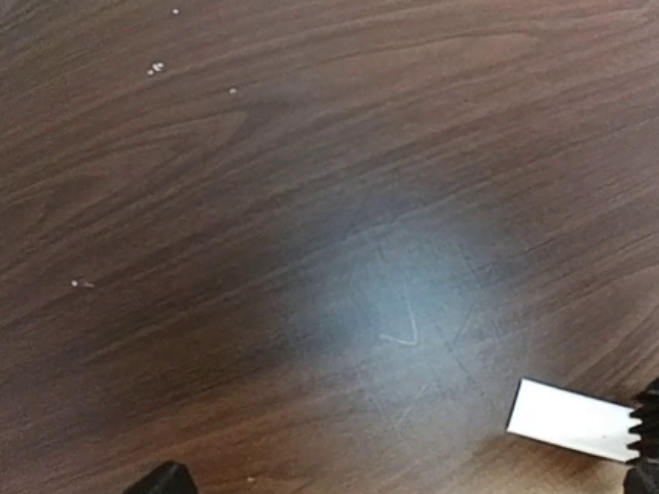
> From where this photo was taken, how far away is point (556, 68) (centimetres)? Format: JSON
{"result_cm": 31.2}
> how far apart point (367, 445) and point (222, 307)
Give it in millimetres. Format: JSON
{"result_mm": 101}
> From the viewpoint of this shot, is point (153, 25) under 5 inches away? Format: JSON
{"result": false}
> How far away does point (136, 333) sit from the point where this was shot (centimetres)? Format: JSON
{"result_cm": 25.8}
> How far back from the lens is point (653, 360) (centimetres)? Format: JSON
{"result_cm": 25.4}
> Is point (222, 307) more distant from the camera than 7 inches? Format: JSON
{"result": true}
